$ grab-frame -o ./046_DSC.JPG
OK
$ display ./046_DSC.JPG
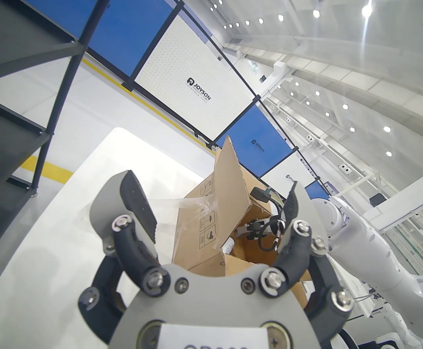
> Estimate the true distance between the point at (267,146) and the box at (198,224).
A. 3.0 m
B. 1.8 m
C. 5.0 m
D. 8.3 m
A. 3.0 m
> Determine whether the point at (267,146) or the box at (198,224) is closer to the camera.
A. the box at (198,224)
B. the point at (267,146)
A. the box at (198,224)
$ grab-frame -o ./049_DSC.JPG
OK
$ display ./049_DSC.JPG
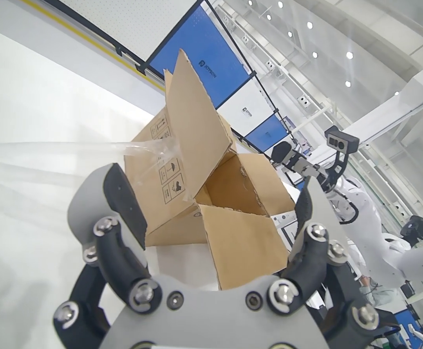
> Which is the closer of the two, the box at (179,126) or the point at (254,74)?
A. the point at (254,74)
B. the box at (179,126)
B. the box at (179,126)
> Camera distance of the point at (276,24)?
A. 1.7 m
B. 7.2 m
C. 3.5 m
B. 7.2 m
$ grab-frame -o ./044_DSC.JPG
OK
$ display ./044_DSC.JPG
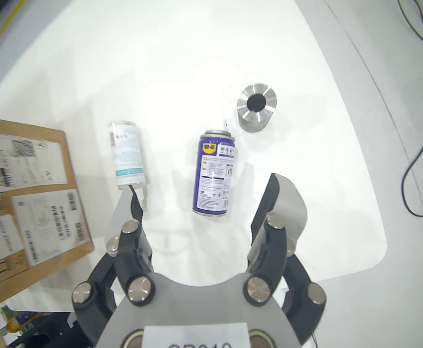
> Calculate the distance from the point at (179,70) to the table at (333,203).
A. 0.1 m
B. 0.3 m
B. 0.3 m
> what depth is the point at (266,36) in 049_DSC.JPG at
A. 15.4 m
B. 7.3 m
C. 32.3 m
B. 7.3 m
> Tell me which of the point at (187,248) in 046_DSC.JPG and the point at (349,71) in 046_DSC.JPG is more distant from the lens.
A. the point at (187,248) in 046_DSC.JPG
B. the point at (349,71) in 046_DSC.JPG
B. the point at (349,71) in 046_DSC.JPG
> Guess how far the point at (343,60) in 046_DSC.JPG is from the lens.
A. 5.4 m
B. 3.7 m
A. 5.4 m
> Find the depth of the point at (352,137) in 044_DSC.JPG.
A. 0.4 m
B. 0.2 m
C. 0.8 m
B. 0.2 m
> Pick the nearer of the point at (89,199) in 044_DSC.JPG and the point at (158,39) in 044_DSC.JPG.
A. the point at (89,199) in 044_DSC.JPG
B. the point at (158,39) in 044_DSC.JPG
B. the point at (158,39) in 044_DSC.JPG
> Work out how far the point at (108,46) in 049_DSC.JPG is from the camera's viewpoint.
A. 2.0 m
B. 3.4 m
A. 2.0 m
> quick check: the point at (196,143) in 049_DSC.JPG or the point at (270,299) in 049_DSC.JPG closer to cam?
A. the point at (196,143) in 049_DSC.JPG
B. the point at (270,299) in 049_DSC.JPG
B. the point at (270,299) in 049_DSC.JPG
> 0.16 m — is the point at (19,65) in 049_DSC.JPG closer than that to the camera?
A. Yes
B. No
B. No
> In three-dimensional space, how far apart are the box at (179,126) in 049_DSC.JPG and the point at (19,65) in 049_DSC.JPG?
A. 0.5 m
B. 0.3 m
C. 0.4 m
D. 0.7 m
C. 0.4 m
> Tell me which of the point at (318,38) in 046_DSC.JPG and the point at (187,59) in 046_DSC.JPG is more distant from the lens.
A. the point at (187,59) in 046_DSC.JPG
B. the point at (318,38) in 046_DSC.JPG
B. the point at (318,38) in 046_DSC.JPG
